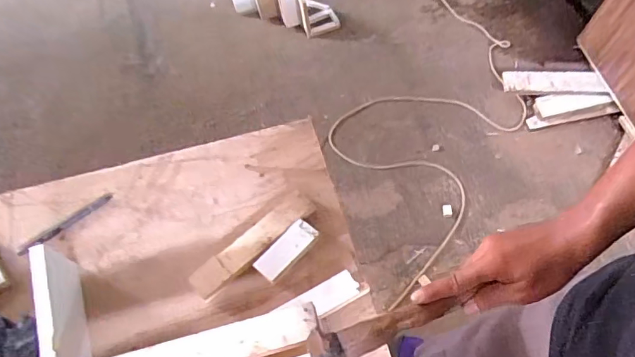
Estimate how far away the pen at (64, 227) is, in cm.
70.2
